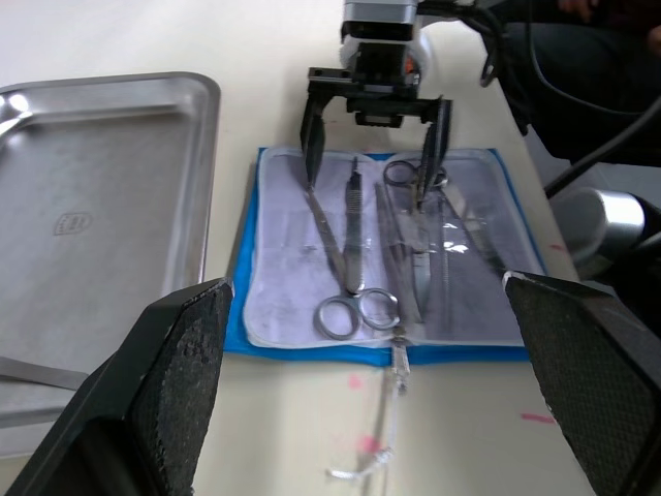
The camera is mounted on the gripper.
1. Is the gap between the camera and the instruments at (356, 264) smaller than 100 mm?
no
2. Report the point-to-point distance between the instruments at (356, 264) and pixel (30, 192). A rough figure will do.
approx. 255 mm
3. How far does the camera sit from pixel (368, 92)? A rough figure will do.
approx. 263 mm
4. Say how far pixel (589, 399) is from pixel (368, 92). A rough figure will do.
approx. 232 mm
